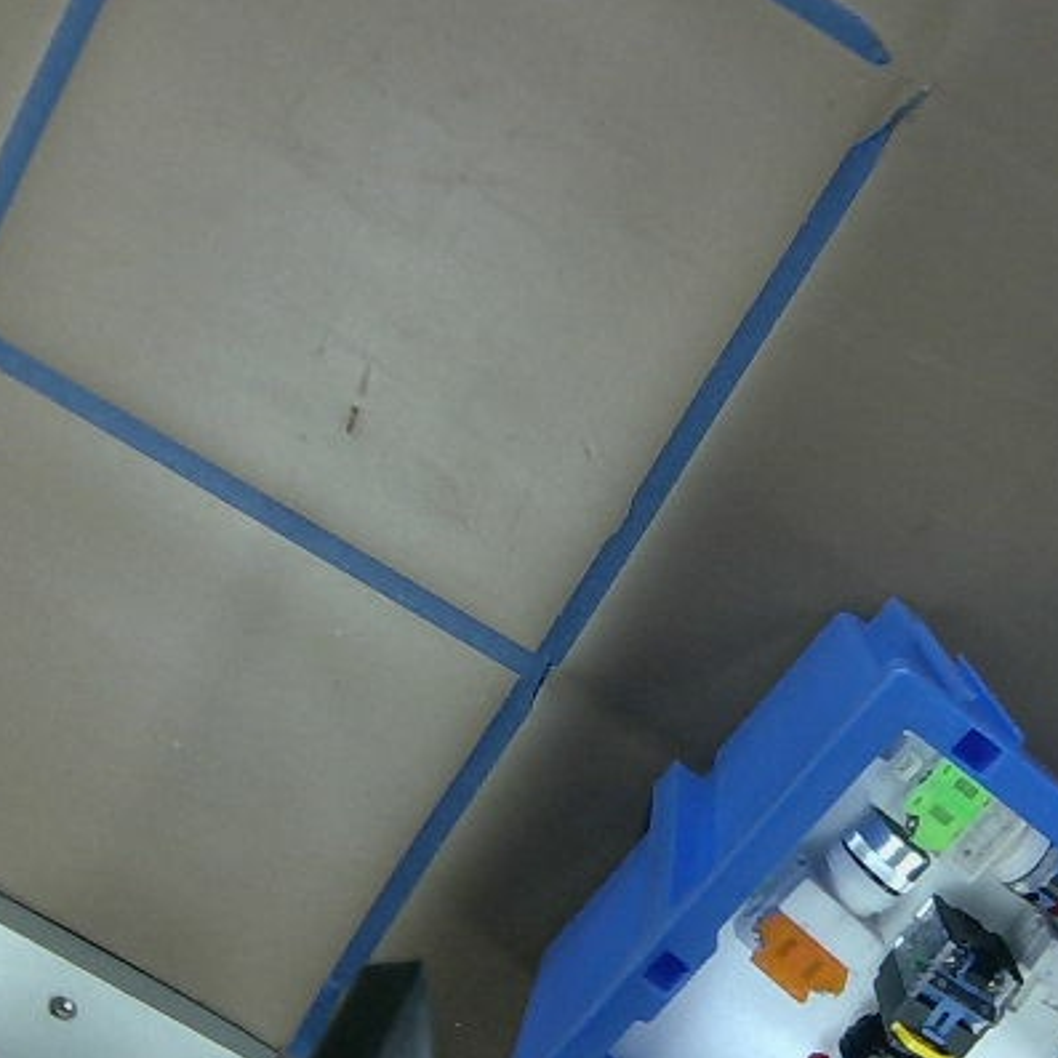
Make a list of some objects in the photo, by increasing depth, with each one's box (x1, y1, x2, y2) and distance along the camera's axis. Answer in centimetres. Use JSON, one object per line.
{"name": "green plastic block", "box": [903, 762, 994, 853], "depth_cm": 38.8}
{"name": "orange plastic block", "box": [752, 911, 847, 1002], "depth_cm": 39.9}

